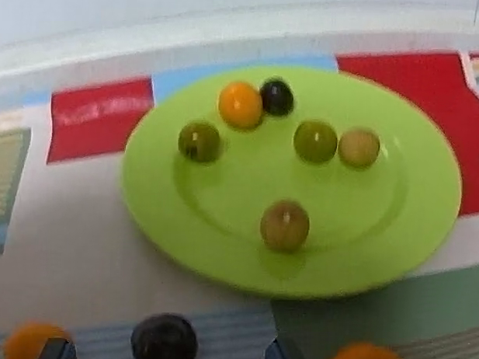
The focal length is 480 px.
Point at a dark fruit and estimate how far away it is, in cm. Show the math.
Location: (164, 339)
Opposite edges: (131, 345), (196, 340)
Span in pixels = √((196 − 131)² + (345 − 340)²) = 65 px
True span ≈ 3.0 cm
Depth = focal length × true span / span in pixels = 480 × 3.0 / 65 = 22.2 cm
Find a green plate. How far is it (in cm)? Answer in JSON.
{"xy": [376, 220], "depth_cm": 26.6}
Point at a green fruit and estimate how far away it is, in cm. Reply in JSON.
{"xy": [316, 143], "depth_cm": 29.9}
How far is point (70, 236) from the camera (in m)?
0.298
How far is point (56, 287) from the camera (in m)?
0.271
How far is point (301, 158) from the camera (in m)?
0.314
